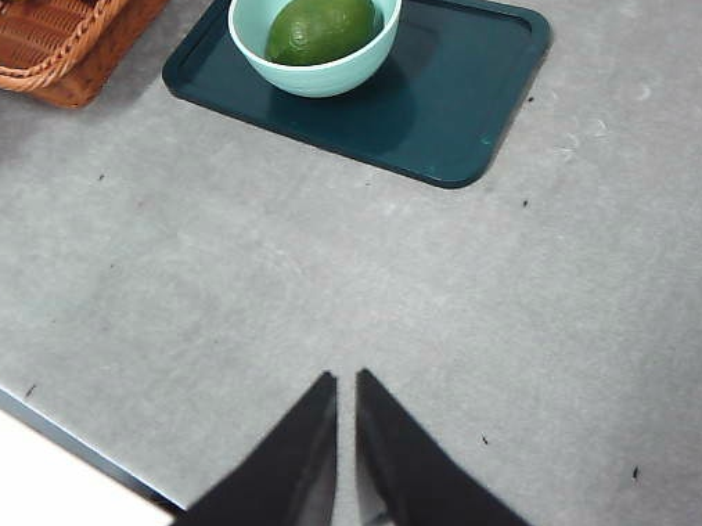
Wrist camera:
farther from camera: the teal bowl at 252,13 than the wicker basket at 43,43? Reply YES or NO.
NO
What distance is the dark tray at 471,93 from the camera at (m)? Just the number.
0.441
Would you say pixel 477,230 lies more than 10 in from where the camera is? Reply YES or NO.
YES
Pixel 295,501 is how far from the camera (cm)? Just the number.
7.8
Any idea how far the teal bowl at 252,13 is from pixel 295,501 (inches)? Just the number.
16.7
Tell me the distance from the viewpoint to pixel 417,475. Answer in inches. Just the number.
3.3
